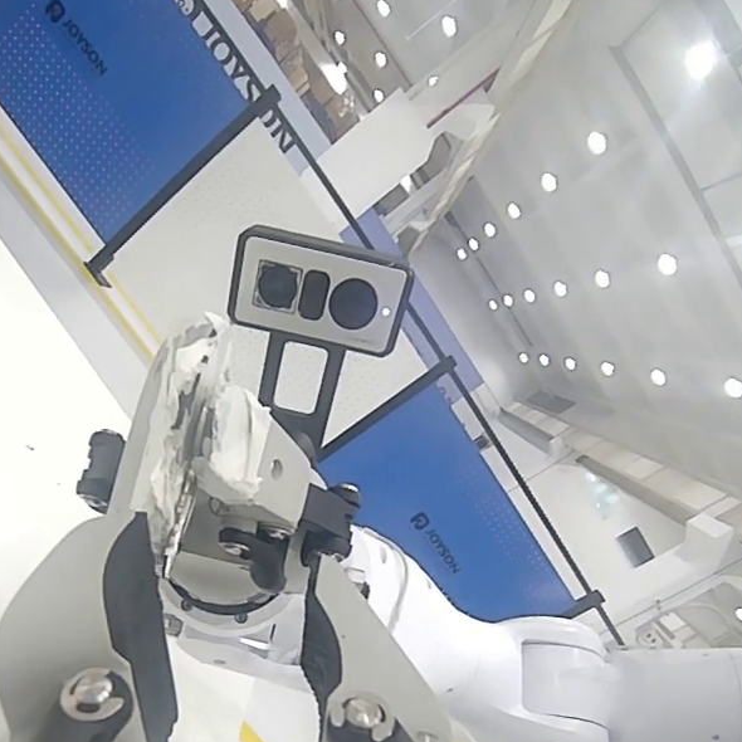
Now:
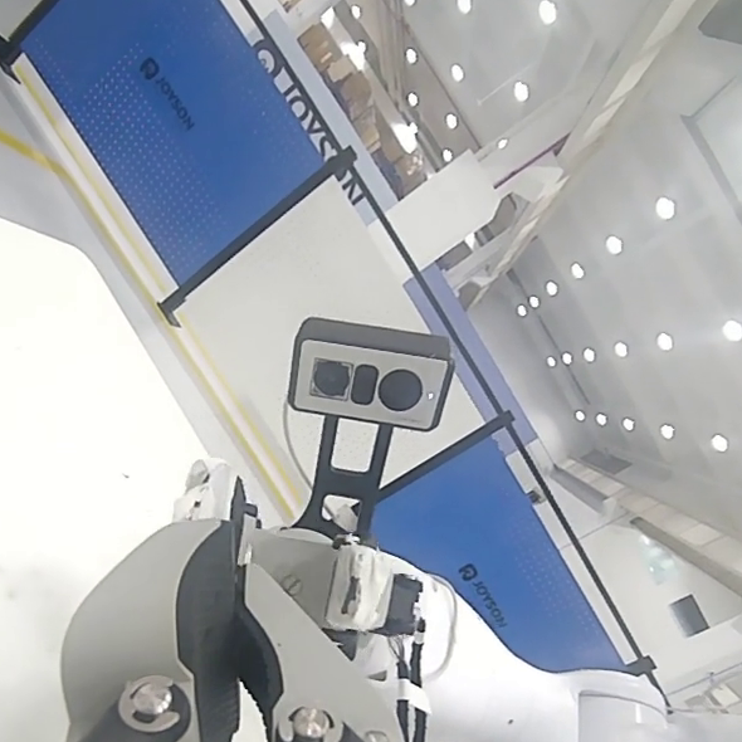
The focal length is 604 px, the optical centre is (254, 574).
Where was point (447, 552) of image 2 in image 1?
[399, 502]
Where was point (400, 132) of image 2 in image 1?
[329, 72]
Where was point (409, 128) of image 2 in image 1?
[338, 68]
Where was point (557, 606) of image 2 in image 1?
[508, 549]
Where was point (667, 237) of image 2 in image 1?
[600, 171]
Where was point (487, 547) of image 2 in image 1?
[438, 494]
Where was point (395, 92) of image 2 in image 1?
[321, 30]
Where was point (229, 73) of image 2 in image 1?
[143, 15]
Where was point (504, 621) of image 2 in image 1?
[457, 568]
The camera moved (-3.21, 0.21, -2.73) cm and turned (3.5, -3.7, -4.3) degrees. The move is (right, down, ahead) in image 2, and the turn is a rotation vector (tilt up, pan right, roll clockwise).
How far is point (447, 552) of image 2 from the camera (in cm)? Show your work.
Same point in image 1: (399, 502)
Lens distortion: small
With the camera's turn undone = (399, 502) rotated by (-3.5, 3.7, 4.3) degrees = (444, 551)
Shift in x = 444 - 447 = -3 px, too small to triangulate
Estimated depth ≈ 316.3 cm
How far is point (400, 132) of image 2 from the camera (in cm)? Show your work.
Same point in image 1: (329, 72)
Lens distortion: too large to triangulate
Estimated depth ≈ 585.8 cm
